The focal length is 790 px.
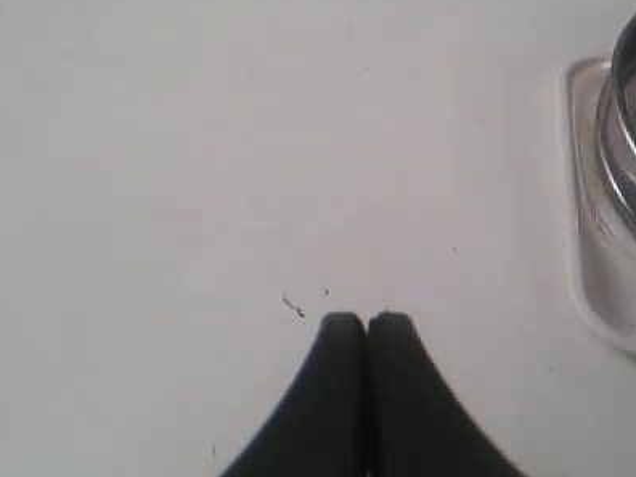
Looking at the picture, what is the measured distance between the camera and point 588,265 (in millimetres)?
374

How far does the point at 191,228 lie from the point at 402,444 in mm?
305

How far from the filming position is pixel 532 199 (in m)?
0.403

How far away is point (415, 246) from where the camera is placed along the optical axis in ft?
1.250

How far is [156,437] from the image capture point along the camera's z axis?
0.320 meters

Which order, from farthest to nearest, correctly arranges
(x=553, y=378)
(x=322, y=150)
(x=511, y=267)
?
(x=322, y=150) → (x=511, y=267) → (x=553, y=378)

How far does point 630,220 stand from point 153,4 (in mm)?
302

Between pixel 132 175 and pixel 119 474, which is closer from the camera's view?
pixel 119 474

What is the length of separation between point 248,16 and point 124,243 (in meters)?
0.178

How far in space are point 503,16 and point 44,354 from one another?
0.334m

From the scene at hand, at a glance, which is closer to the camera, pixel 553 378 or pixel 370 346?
pixel 370 346

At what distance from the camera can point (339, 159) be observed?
1.350 feet

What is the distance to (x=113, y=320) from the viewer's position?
1.144 ft

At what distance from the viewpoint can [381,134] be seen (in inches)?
16.70

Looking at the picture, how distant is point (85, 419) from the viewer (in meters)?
0.323

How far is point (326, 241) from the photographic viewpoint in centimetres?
38.0

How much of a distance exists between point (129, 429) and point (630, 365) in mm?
213

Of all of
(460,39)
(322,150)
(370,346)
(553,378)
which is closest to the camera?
(370,346)

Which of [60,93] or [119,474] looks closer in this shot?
[119,474]

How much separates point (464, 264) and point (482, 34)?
17.6 cm

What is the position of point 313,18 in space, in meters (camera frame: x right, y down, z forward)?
(-0.003, -0.136, 0.480)

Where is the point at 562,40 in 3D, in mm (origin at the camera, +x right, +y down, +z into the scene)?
(153, -123, 480)

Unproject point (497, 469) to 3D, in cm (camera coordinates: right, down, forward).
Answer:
(1.7, 2.2, 7.9)
